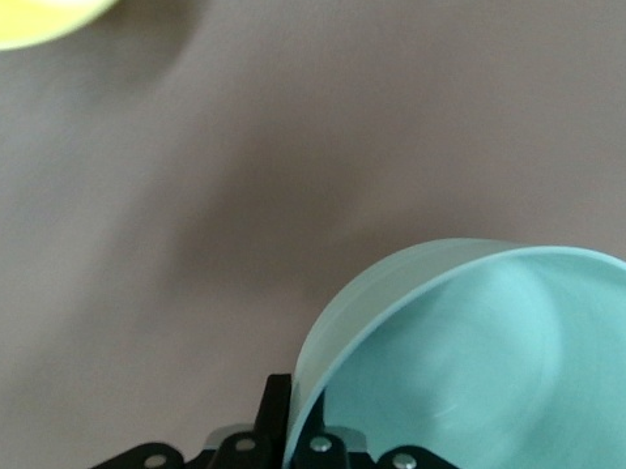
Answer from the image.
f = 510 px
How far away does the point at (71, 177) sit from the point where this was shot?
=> About 19.0cm.
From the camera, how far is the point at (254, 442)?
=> About 12.1cm.
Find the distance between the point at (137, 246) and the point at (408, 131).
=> About 12.2cm.
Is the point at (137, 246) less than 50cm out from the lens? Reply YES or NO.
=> YES.
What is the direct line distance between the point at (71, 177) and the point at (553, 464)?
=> About 20.3cm.
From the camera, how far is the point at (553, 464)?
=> About 17.8cm.
